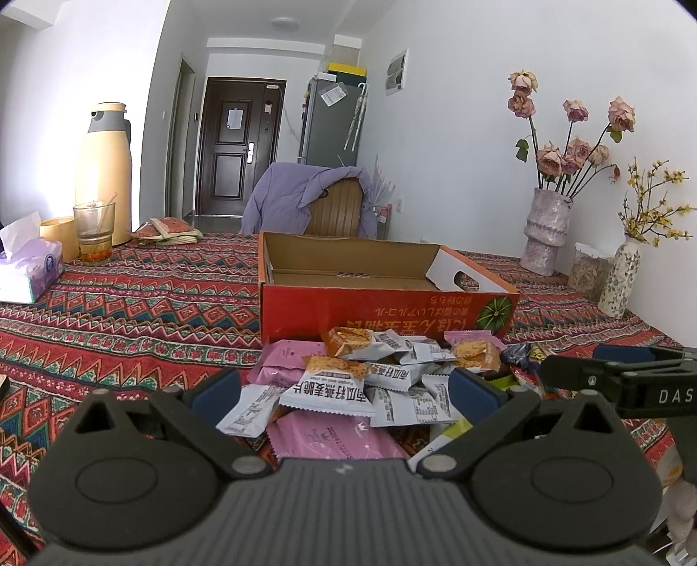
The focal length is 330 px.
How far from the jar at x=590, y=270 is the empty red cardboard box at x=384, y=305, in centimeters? Approx. 65.9cm.
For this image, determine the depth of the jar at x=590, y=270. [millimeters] Approx. 647mm.
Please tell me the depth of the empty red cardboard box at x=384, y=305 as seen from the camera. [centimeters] Approx. 33.6cm.
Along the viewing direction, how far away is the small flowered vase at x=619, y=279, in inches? Approx. 21.1in.
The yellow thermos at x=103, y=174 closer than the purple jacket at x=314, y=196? Yep.
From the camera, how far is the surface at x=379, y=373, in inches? Approx. 10.7in.
